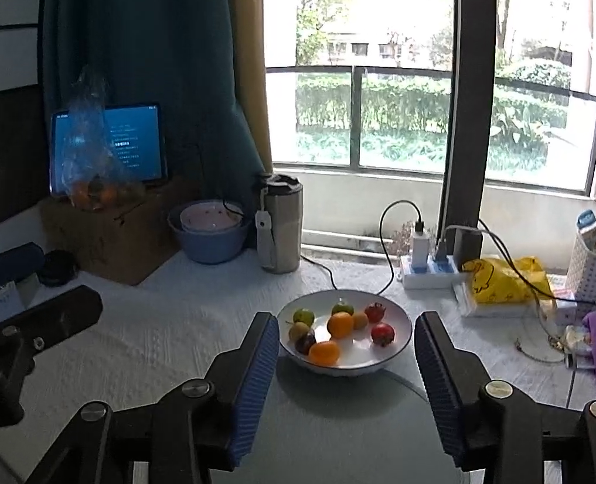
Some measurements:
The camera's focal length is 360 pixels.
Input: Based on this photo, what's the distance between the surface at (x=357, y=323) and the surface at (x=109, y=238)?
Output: 42.9 centimeters
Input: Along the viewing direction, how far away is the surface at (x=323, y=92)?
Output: 201.1 centimeters
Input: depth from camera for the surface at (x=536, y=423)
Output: 5.8 centimeters
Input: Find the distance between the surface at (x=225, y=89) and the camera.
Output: 53.7 centimeters
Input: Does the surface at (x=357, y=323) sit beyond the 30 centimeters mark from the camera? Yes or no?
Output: yes
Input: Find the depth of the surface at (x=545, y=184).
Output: 182.0 centimeters
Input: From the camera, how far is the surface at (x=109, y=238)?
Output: 56.1 centimeters
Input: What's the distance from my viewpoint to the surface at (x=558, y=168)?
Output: 175.2 centimeters
